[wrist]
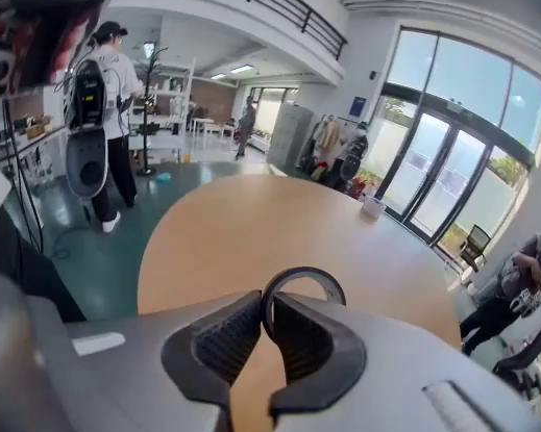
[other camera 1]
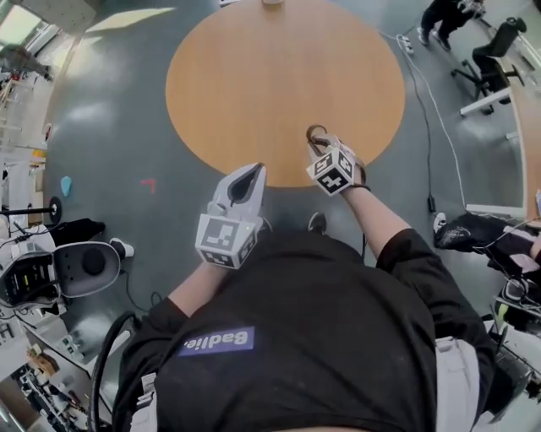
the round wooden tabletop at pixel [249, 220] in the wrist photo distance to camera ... 43 cm.
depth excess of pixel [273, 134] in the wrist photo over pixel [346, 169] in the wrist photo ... 180 cm.
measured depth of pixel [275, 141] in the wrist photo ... 428 cm.
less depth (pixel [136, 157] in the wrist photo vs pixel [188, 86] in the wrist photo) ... Pixel [188, 86] in the wrist photo.
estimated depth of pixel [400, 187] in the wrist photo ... 277 cm.
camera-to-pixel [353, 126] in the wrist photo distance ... 288 cm.
